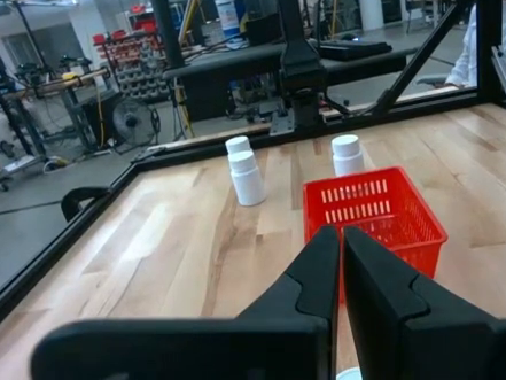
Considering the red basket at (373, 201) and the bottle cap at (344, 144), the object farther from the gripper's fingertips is the bottle cap.
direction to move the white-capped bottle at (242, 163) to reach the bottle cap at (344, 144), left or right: right
